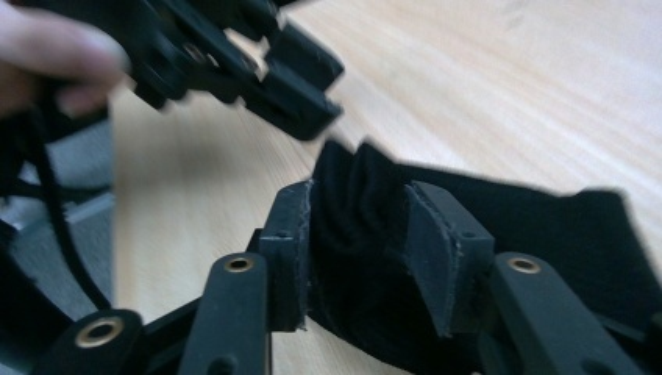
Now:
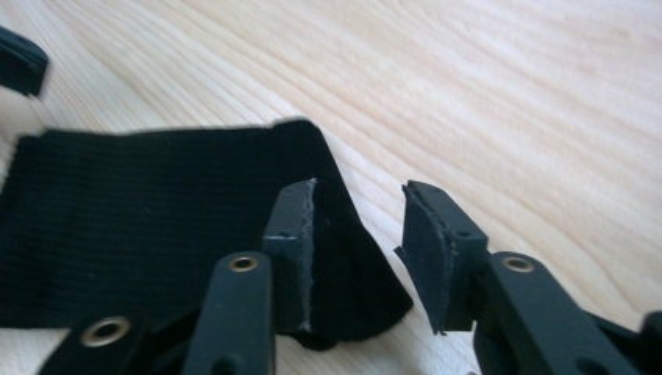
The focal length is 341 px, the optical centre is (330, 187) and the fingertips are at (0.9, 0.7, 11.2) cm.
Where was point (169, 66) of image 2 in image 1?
[448, 92]
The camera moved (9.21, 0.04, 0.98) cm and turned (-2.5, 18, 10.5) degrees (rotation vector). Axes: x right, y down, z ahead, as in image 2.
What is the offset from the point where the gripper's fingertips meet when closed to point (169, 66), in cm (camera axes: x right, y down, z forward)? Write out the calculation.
In image 1: (448, 92)
Lens distortion: small
With the camera's turn undone = (448, 92) rotated by (2.5, -18, -10.5) degrees = (318, 71)
Parallax in x = 318 − 169 = 149 px
Pixels from centre = 318 − 330 = -12 px
Depth = (focal length × move right − pixels from centre × move ahead) / parallax = (341 × 9.21 − (-12) × 0.98) / 149 = (3140.61 − (-11.76)) / 149 = 3152.37 / 149 = 21.2 cm
Right of the camera = (x − centre x) × depth / focal length = (169 − 330) × 21.2 / 341 = -10.0 cm
Down from the camera = (y − centre y) × depth / focal length = (66 − 187) × 21.2 / 341 = -7.5 cm
From the fingertips = (right, down, depth) − fingertips = (-10.0, -7.5, 21.2) − (0.9, 0.7, 11.2) = (-10.9, -8.2, 10.0) cm
Would the fingertips close on that exact spot? no
